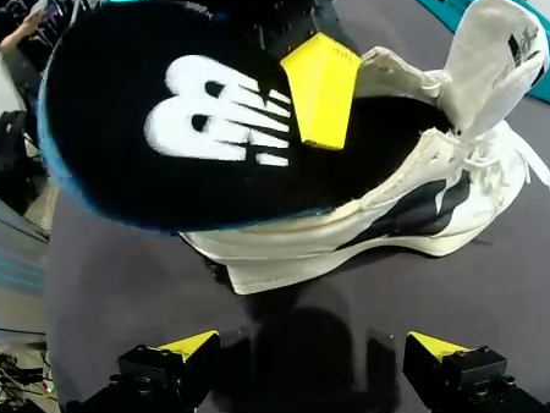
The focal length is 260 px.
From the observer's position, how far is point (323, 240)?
0.115 m

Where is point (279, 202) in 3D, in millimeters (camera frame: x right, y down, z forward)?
(1, -1, 74)

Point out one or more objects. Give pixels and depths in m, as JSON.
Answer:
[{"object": "insole", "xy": [176, 126], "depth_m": 0.052}, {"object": "shoe", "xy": [395, 218], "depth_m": 0.116}]

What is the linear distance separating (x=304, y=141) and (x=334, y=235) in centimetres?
4.9

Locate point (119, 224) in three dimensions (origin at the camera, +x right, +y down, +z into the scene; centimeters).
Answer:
(-15.3, 1.1, 21.8)

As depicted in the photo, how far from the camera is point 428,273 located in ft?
0.549

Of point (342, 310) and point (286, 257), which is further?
point (342, 310)

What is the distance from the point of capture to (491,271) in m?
0.158

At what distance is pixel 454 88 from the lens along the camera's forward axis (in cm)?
9.0

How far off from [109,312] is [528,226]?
1.377 ft

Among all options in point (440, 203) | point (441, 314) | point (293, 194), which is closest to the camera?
point (293, 194)

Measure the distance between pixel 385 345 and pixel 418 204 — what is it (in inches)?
4.20

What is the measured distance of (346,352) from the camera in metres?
0.153

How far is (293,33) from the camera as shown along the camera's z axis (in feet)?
0.259

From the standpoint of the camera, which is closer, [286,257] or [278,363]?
[286,257]

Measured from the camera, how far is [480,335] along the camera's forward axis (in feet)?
0.453

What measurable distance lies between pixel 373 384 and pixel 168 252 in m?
0.190

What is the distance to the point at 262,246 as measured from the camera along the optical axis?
0.118 metres
